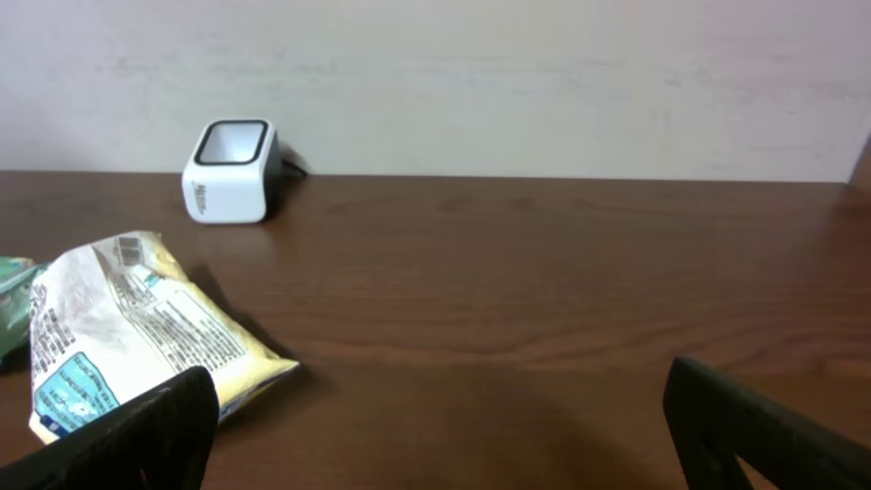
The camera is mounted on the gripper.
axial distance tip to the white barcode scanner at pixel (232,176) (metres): 0.381
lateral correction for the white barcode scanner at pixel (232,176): left
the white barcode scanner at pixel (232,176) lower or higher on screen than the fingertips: higher
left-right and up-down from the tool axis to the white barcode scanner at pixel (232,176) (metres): 0.214 left, 0.058 down
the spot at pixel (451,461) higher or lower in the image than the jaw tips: lower
